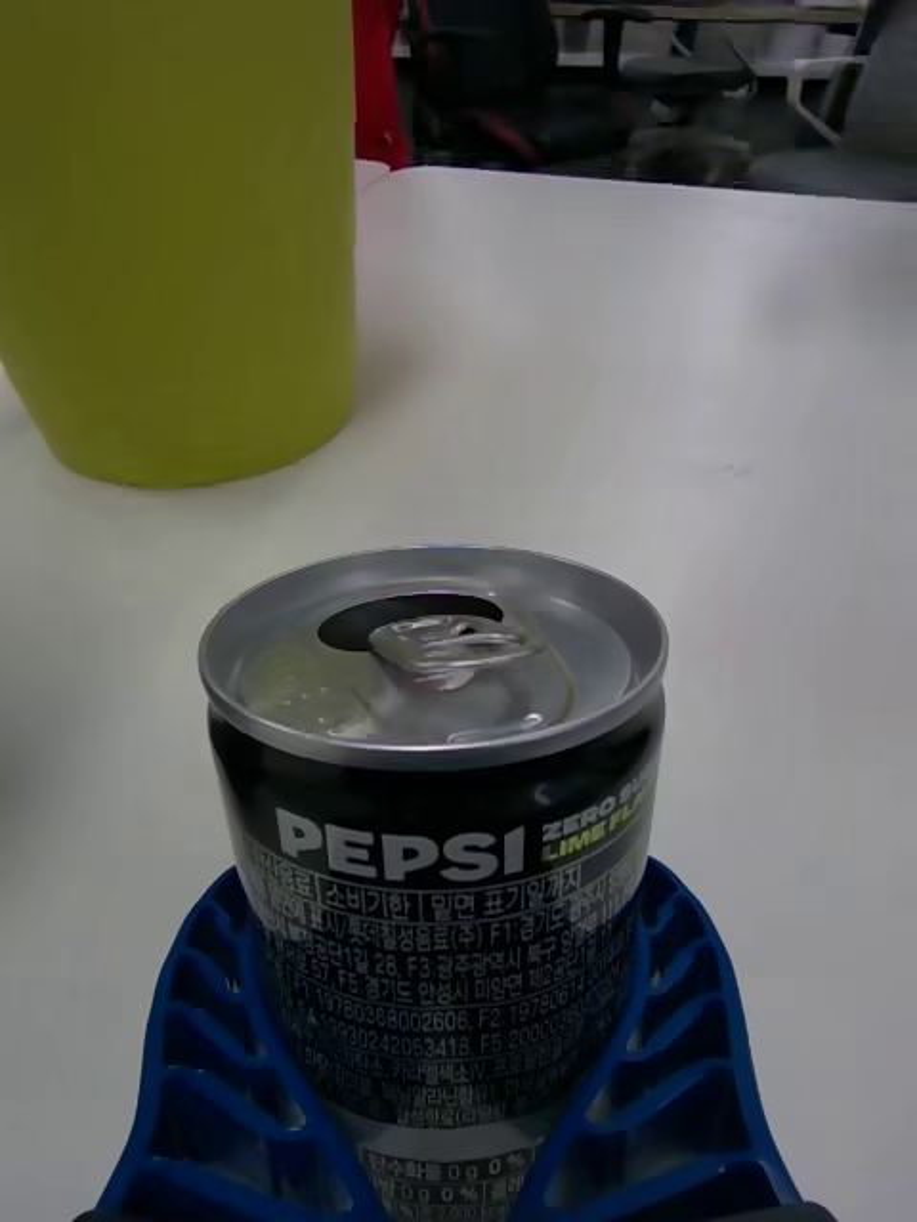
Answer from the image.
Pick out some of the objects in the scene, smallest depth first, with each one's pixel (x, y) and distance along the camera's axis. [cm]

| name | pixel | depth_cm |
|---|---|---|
| yellow-green bin | [176, 176] | 24.6 |
| office chair | [488, 88] | 223.9 |
| office chair | [866, 126] | 230.3 |
| office chair | [679, 84] | 259.5 |

